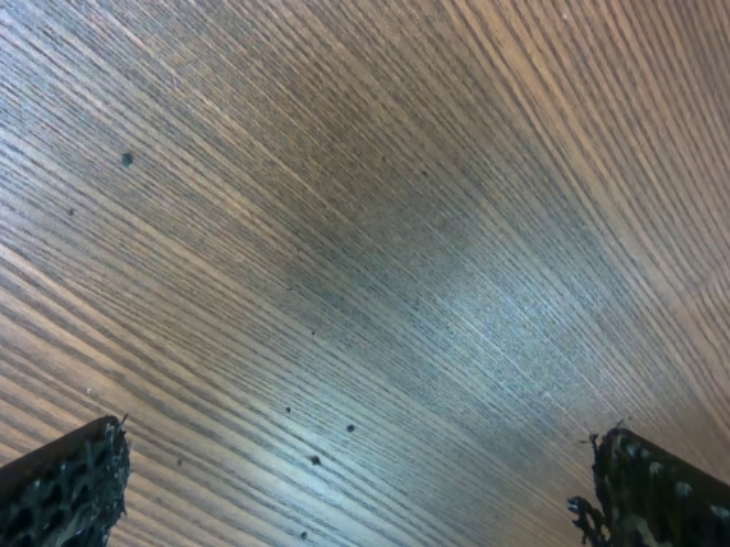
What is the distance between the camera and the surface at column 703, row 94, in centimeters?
Roughly 14.5 centimeters from the viewpoint.
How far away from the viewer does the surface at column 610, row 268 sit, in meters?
Close to 0.169 meters.
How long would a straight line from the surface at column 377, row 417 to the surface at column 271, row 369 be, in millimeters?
About 45 millimeters apart.
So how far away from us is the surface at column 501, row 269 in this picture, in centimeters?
Depth: 15.9 centimeters.
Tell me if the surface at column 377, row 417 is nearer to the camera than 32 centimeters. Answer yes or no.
Yes.
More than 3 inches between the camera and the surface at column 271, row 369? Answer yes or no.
Yes.
